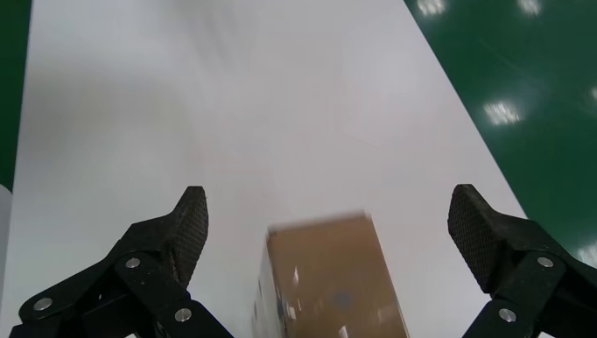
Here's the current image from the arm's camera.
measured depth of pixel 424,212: 435mm.
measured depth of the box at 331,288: 152mm.
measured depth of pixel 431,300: 388mm.
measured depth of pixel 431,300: 388mm.
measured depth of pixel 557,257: 100mm.
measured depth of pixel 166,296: 87mm.
